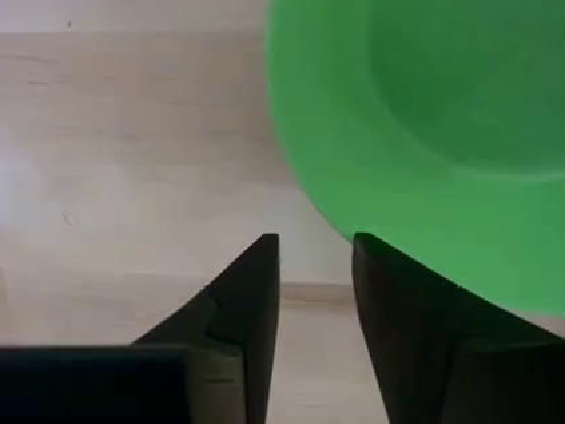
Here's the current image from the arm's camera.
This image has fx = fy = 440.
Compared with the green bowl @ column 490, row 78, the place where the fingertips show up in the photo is lower.
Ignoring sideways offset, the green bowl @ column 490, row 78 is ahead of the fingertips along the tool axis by 36 mm.
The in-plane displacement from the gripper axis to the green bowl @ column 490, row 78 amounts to 51 mm to the right and 40 mm up.
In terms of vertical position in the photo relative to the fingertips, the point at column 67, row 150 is further up.
